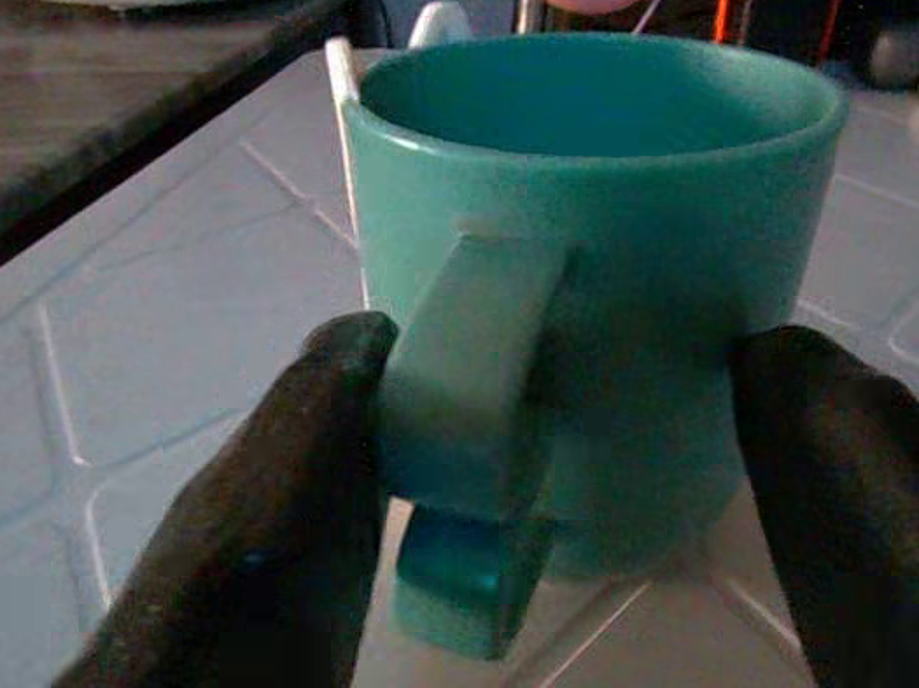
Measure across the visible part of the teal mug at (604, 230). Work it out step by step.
Physical size: about 11.0 cm
Opposite edges: (581, 34), (646, 568)
Size in pixels = sqrt((646 - 581)^2 + (568 - 34)^2) = 538 px
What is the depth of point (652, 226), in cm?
8.5
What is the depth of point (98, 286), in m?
0.247
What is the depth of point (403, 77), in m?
0.138
